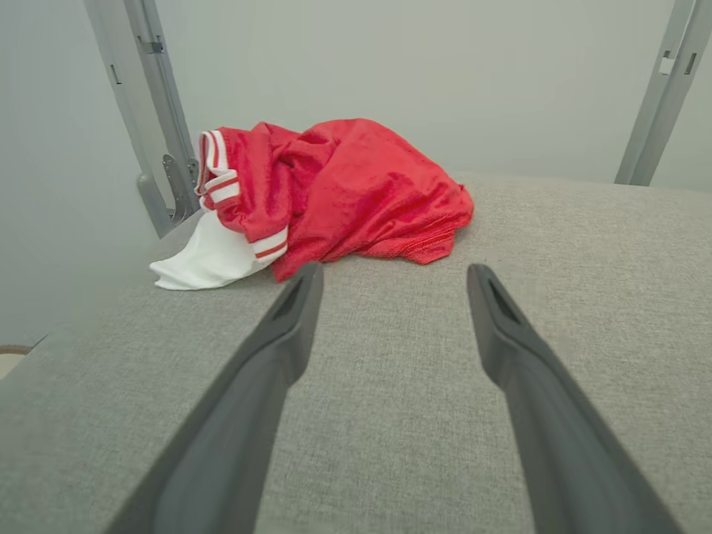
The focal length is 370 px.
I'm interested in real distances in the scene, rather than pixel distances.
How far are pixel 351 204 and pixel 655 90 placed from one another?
67.4 centimetres

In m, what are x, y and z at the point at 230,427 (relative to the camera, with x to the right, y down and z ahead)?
(-0.022, 0.028, 0.066)

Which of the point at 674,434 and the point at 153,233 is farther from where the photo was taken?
the point at 153,233

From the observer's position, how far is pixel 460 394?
205 millimetres

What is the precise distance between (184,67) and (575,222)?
0.827m

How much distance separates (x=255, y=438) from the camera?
0.226 ft

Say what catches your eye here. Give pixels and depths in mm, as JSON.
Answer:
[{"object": "back wall", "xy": [424, 73], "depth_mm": 676}]

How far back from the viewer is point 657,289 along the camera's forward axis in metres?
0.254

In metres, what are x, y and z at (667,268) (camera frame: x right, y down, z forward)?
(0.250, 0.002, 0.271)

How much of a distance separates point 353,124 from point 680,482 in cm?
37.7

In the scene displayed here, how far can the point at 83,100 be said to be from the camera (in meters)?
0.643

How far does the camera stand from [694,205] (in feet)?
1.200

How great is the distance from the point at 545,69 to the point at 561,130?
0.395 ft

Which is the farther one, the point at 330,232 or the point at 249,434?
the point at 330,232

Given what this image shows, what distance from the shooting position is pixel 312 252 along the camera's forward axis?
28.4 cm

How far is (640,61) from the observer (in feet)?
1.889

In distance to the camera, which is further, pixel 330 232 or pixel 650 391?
pixel 330 232

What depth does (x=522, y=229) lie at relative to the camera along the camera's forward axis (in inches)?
12.94
